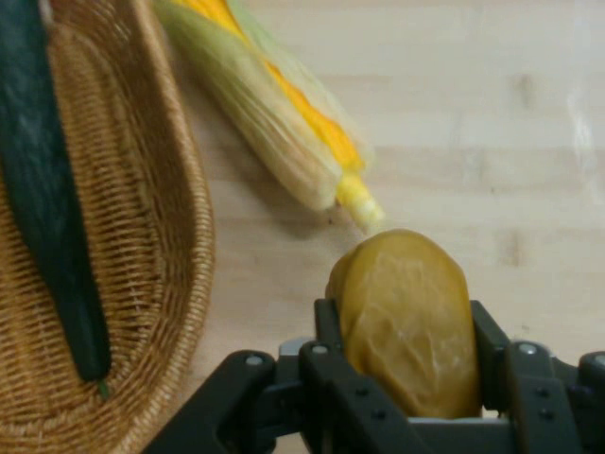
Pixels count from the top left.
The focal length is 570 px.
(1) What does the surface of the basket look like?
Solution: It has a woven, wicker-like texture.
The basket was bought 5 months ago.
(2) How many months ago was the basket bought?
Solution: 5 months ago
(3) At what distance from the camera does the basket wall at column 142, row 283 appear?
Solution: 0.335 m
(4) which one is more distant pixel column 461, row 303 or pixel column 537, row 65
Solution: Pixel column 537, row 65
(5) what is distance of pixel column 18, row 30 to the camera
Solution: 0.303 m
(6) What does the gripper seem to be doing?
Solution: It seems to be picking up or moving a rounded, yellow-brown object.
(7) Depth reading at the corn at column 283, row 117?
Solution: 0.312 m
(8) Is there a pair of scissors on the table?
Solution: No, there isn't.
